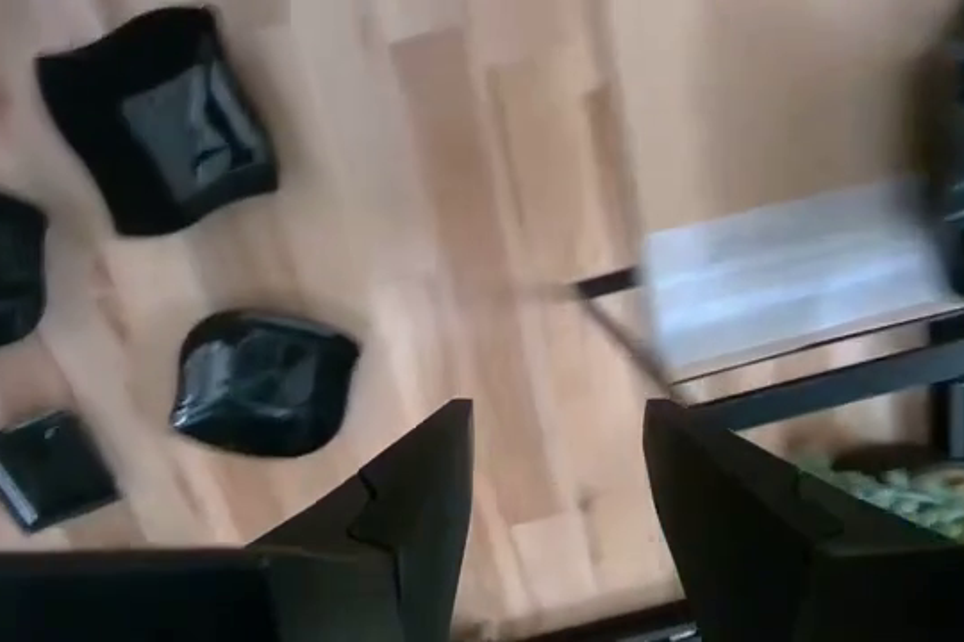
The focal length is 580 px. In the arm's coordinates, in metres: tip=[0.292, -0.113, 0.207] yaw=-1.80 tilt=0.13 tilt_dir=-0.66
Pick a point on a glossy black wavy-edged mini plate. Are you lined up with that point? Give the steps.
Glossy black wavy-edged mini plate: pixel (141, 91)
Going straight down, the gripper lands at: (512, 260)
Offset right in the image ≈ -0.166 m
Offset up in the image ≈ 0.082 m
Image right, in the arm's axes = (cos(yaw), sin(yaw)) = (cos(-1.80), sin(-1.80)) = (-0.227, -0.974)
Image up, in the arm's axes = (-sin(yaw), cos(yaw)) = (0.974, -0.227)
Move = offset right × image right + offset up × image up = -0.166 × (-0.227, -0.974) + 0.082 × (0.974, -0.227) = (0.118, 0.143) m
New position = tip + move = (0.292, -0.113) + (0.118, 0.143) = (0.410, 0.030) m
Length of the move = √(0.118² + 0.143²) = 0.185 m
Lined up (within 0.02 m)? 0.185 ≥ 0.02, so no
